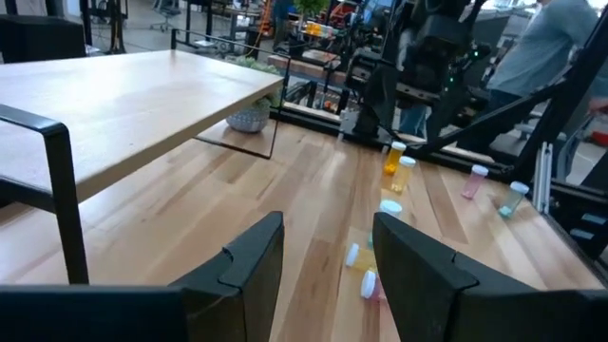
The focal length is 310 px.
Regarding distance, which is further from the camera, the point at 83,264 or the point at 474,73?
the point at 474,73

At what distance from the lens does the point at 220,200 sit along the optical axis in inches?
16.42

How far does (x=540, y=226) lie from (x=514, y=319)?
0.637 m

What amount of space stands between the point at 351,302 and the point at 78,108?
0.962ft

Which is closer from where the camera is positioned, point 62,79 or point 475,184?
point 62,79

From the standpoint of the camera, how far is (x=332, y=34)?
2097 mm

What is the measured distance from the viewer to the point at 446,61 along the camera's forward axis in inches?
14.47

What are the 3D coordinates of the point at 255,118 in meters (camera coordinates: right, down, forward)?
(-0.104, -0.112, 0.627)

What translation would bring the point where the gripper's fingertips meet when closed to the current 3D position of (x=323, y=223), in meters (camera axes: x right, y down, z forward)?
(0.014, 0.049, 0.310)

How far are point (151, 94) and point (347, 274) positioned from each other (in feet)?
0.899

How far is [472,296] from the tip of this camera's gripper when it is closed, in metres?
0.058

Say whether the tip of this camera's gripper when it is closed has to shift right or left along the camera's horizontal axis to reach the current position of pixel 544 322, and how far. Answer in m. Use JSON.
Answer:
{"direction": "right", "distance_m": 0.022}

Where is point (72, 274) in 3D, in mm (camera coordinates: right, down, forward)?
(-120, 52, 157)

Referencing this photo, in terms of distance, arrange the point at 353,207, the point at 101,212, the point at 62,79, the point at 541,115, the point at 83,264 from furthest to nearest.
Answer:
the point at 541,115
the point at 353,207
the point at 101,212
the point at 62,79
the point at 83,264

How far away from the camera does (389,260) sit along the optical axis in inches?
3.54

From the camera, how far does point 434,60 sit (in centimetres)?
37.0

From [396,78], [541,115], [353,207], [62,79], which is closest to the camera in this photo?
[62,79]

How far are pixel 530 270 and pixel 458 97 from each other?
0.860 ft

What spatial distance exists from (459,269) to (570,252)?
0.583 metres

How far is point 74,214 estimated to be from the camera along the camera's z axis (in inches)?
5.78

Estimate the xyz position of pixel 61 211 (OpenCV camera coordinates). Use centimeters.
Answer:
(-11.4, 1.8, 14.2)

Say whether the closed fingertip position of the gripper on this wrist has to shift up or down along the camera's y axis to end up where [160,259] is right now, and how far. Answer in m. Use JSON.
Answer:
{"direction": "down", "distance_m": 0.068}

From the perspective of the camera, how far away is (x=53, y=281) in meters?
0.262

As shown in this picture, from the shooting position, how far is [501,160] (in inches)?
29.80

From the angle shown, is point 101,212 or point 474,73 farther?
point 474,73

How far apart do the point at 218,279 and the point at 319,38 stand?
2.227 meters

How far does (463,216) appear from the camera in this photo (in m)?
0.522
